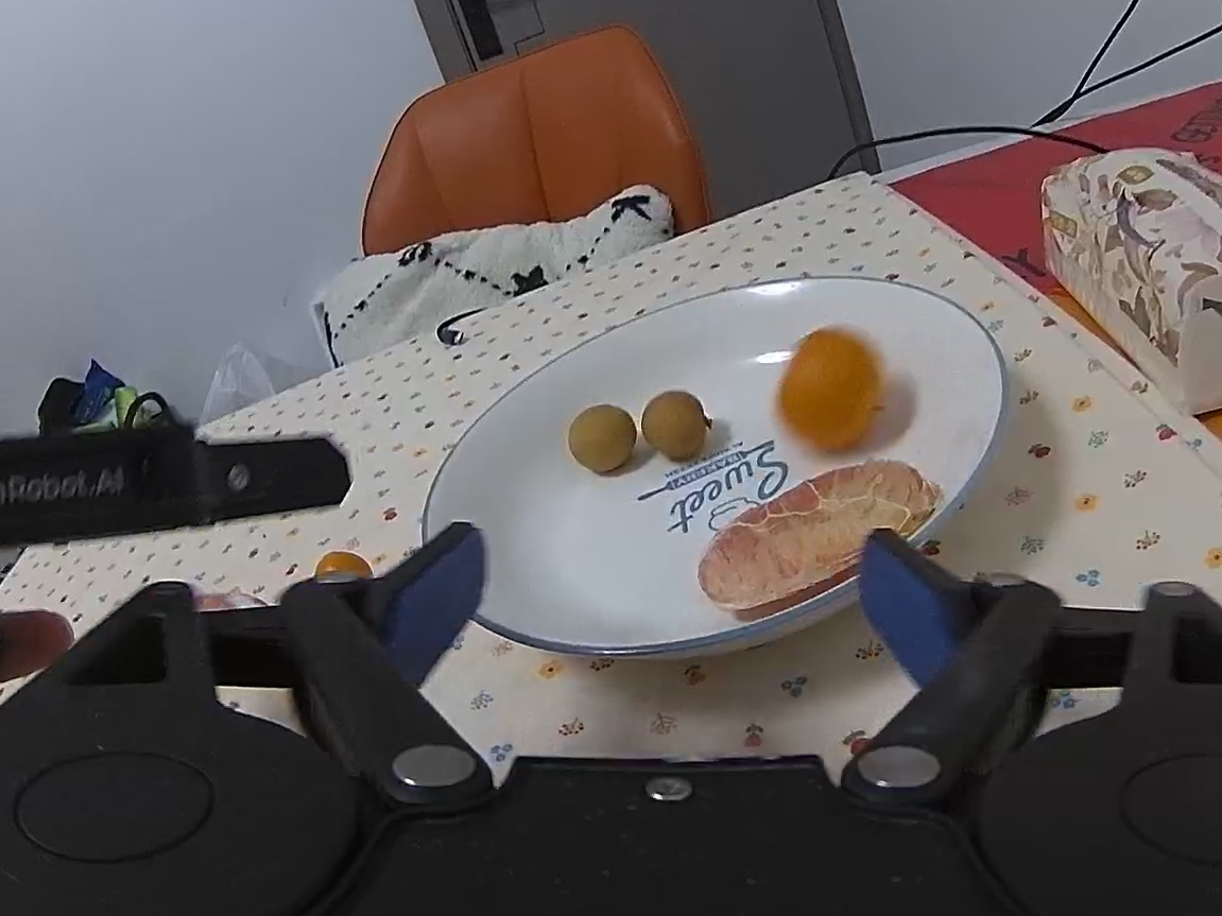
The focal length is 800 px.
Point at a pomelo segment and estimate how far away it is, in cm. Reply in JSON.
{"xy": [816, 535], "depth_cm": 21.7}
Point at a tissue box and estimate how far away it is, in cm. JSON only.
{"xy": [1188, 275], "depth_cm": 21.9}
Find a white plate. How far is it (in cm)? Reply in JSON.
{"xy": [540, 604], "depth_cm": 25.4}
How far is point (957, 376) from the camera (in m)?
0.259
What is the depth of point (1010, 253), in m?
0.400
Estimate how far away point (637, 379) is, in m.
0.352
